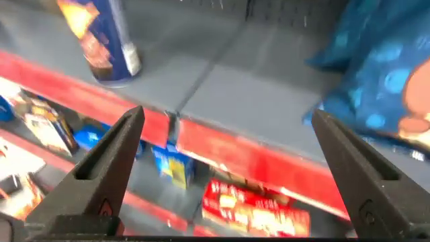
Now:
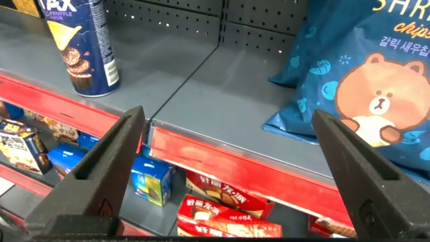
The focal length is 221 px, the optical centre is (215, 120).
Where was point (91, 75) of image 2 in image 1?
[112, 65]
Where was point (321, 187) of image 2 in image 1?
hidden
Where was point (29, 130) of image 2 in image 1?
[56, 114]
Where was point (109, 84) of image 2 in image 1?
[132, 74]
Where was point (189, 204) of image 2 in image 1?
[213, 189]
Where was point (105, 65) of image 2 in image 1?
[126, 53]
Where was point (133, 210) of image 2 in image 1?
[157, 190]
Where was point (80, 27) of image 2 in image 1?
[98, 12]
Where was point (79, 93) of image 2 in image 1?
[101, 83]
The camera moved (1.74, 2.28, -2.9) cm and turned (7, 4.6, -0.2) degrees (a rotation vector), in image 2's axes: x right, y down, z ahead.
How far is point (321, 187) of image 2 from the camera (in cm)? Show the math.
Match in image 1: hidden, so can't triangulate
Depth ≈ 23.5 cm
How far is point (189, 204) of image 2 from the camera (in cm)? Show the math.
Match in image 1: (213, 189)
Lens distortion: small
Corrected for the turn = (213, 189) rotated by (-7, -4.6, 0.2) degrees = (194, 220)
Shift in y = 220 − 204 = 16 px
Pixels from centre = 220 − 120 = 100 px
Depth = (focal length × move down − pixels from centre × move ahead) ÷ shift = (221 × 2.28 − 100 × (-2.9)) ÷ 16 = (503.88 − (-290)) ÷ 16 = 793.88 ÷ 16 = 49.6 cm
